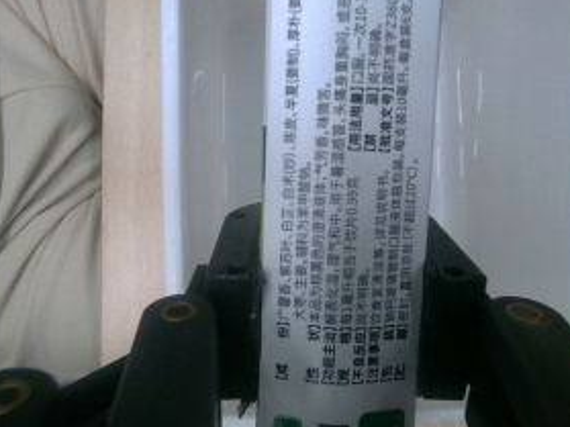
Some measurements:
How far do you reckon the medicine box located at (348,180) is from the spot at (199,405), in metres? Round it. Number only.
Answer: 0.04
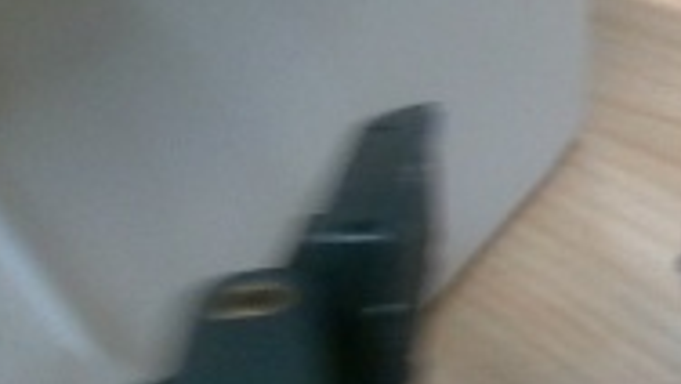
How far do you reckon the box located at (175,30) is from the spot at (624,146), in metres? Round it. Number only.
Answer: 0.14
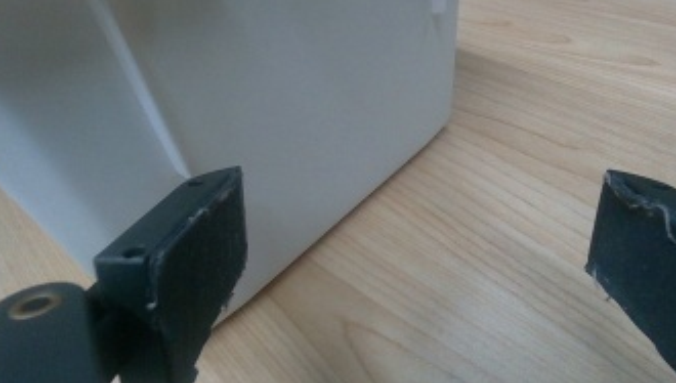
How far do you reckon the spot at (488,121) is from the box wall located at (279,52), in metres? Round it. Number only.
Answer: 0.13
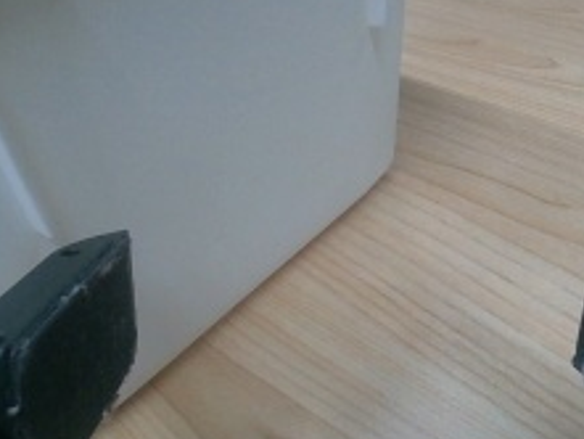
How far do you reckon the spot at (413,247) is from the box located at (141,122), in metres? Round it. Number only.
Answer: 0.11
